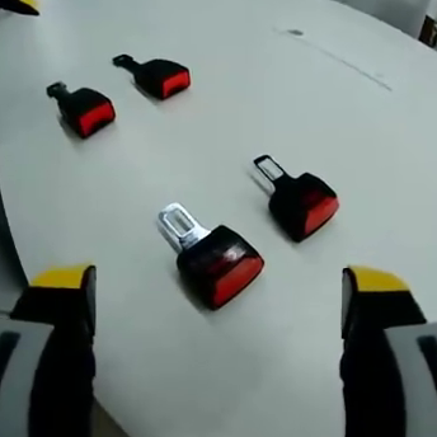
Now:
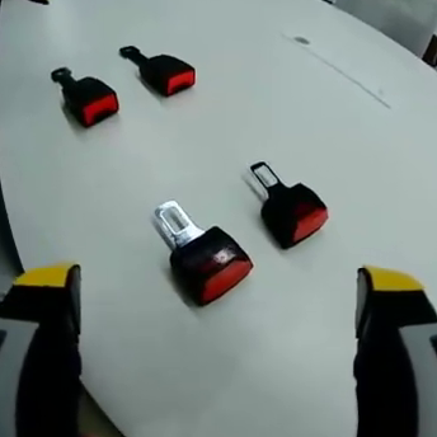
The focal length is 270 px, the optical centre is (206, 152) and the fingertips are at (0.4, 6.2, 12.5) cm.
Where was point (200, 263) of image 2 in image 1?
[209, 264]
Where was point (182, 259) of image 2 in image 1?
[189, 262]
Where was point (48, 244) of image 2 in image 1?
[54, 256]
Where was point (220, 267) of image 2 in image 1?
[230, 266]
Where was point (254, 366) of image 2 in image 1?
[274, 368]
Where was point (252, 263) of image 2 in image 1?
[263, 260]
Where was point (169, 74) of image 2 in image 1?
[163, 77]
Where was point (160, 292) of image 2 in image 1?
[170, 297]
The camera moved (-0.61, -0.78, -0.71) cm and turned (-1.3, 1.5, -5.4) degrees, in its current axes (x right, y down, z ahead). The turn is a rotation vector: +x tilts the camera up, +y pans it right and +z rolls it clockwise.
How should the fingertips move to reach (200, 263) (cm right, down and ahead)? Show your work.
Same point in image 1: (209, 264)
Lens distortion: small
Corrected for the turn = (209, 264) rotated by (1.3, -1.5, 5.4) degrees = (192, 256)
Disparity in x = 192 - 200 = -8 px, too small to triangulate
Depth ≈ 17.9 cm
Right of the camera ≈ -0.4 cm
Down from the camera ≈ 7.9 cm
From the fingertips = (right, down, depth) - fingertips = (-0.4, 7.9, 17.9) - (0.4, 6.2, 12.5) = (-0.8, 1.7, 5.4) cm
Between the fingers? no
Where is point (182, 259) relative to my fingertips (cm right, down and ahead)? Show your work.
Same point in image 1: (189, 262)
Lens distortion: small
Corrected for the turn = (189, 262) rotated by (1.3, -1.5, 5.4) degrees = (172, 253)
Disparity in x = 172 - 182 = -10 px
Pixels from centre = 172 - 206 = -34 px
Depth = (focal length × move right - pixels from centre × move ahead) / disparity = (270 × (-0.61) - (-34) × (-0.71)) / (-10) = (-164.7 - 24.14) / (-10) = -188.84 / (-10) = 18.9 cm
Right of the camera ≈ -1.8 cm
Down from the camera ≈ 8.0 cm
From the fingertips = (right, down, depth) - fingertips = (-1.8, 8.0, 18.9) - (0.4, 6.2, 12.5) = (-2.2, 1.8, 6.4) cm
Between the fingers? no
